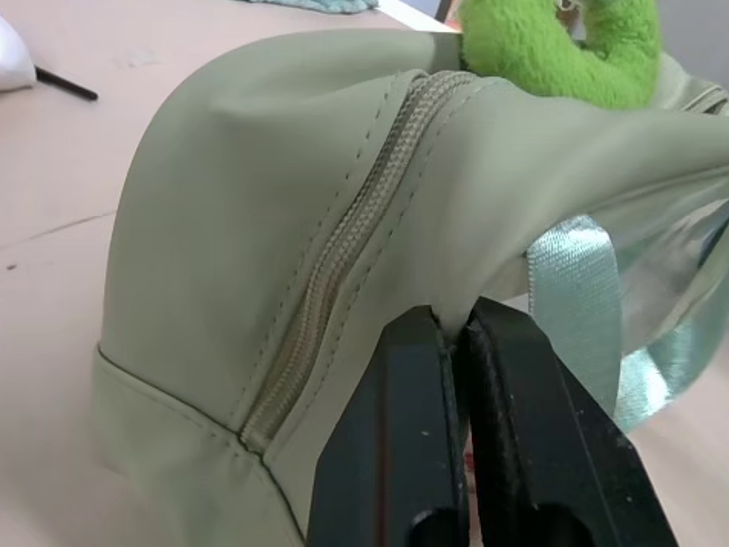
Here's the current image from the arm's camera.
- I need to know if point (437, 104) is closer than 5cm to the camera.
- no
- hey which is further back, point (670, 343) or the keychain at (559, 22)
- point (670, 343)
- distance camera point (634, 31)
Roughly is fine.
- 17cm
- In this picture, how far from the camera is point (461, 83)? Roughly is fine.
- 13cm
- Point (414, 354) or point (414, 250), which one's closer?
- point (414, 354)
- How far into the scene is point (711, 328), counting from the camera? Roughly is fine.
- 21cm
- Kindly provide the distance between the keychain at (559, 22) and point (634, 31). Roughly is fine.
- 3cm
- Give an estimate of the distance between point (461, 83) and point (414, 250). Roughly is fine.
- 4cm
